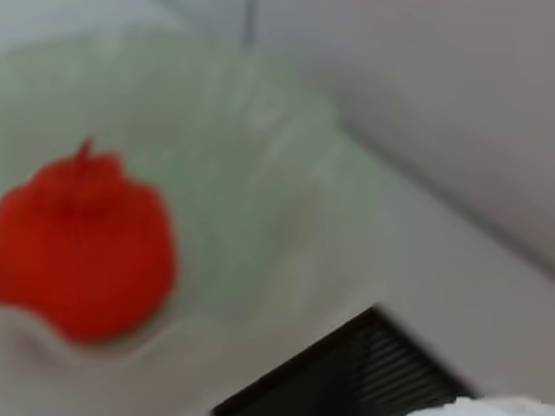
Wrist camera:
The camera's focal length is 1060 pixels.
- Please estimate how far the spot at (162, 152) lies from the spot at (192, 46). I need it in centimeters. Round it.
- About 6 cm apart.
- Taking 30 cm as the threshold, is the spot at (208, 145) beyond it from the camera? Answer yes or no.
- yes
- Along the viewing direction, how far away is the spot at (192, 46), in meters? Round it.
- About 0.55 m.
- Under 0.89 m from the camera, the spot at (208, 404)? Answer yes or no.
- yes
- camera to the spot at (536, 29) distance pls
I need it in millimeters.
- I'd say 468 mm.
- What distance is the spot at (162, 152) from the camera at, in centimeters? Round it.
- Close to 55 cm.
